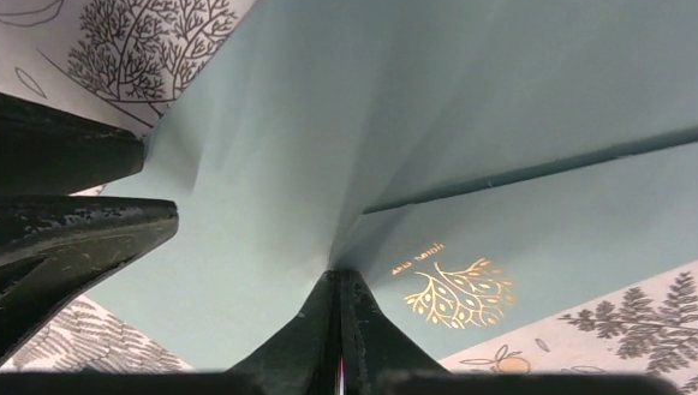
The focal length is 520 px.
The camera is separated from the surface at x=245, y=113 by 12.2 cm.
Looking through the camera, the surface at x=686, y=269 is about 12.7 cm away.
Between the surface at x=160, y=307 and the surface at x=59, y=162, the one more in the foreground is the surface at x=59, y=162.
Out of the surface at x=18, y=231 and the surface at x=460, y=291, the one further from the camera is the surface at x=460, y=291.
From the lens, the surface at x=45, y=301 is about 11.0 cm away.
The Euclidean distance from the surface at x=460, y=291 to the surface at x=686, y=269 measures 5.6 cm.
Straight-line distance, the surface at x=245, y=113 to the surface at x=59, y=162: 4.3 cm.
